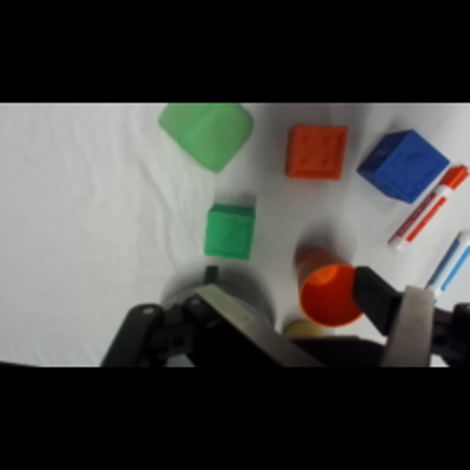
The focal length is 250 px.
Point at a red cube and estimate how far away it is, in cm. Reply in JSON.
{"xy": [317, 152], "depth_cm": 27.6}
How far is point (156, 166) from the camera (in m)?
0.337
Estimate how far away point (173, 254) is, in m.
0.371
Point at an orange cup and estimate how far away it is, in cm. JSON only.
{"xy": [328, 292], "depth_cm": 35.9}
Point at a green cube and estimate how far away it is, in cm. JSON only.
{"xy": [229, 231], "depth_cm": 30.3}
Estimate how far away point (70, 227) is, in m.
0.367
